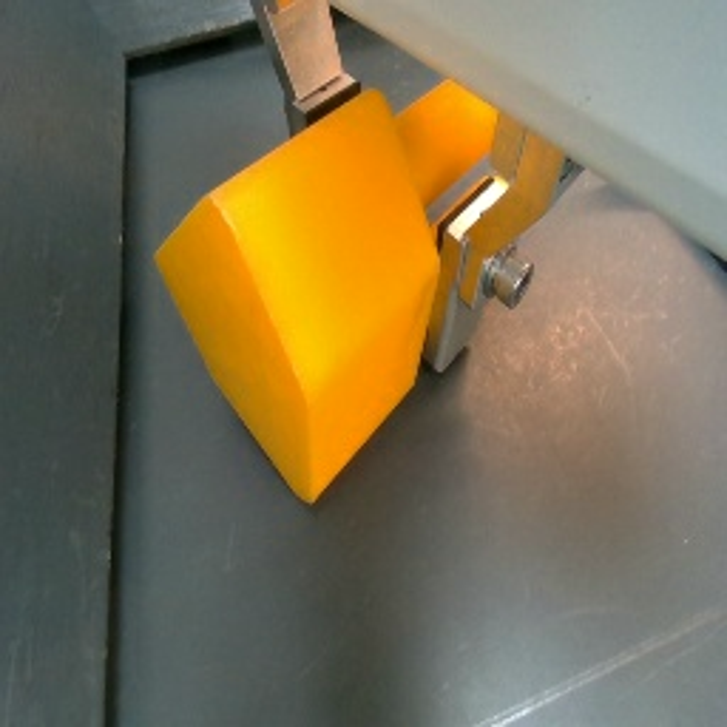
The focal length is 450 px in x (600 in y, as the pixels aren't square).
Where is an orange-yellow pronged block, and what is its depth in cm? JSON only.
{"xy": [305, 285], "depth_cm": 9.5}
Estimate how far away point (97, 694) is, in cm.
9.8
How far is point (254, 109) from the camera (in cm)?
21.1
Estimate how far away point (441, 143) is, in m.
0.138
